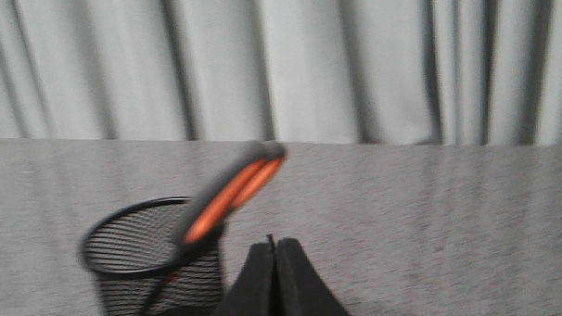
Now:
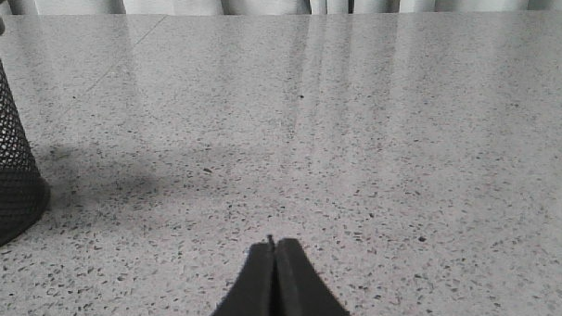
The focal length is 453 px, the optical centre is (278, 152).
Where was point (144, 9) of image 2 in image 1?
[293, 138]
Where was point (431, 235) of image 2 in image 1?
out of view
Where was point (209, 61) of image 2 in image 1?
[349, 198]
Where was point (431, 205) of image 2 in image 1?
out of view
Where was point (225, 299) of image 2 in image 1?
on the gripper
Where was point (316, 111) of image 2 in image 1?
[450, 268]
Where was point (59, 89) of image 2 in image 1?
[231, 221]
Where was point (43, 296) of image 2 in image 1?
out of view
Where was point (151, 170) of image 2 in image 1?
out of view
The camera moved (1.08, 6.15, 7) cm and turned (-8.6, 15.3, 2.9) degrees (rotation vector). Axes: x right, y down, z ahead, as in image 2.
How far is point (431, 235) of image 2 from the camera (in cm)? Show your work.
In image 1: out of view, so can't triangulate
Depth ≈ 21.8 cm
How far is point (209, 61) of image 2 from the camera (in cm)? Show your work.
In image 1: (349, 198)
Lens distortion: small
Corrected for the turn = (349, 198) rotated by (8.6, -15.3, -2.9) degrees = (228, 129)
Shift in y = 129 - 61 = 68 px
Pixels from centre = 129 - 152 = -23 px
Depth = (focal length × move down - pixels from centre × move ahead) / shift = (453 × 6.15 - (-23) × 7) / 68 = (2785.95 - (-161)) / 68 = 2946.95 / 68 = 43.3 cm
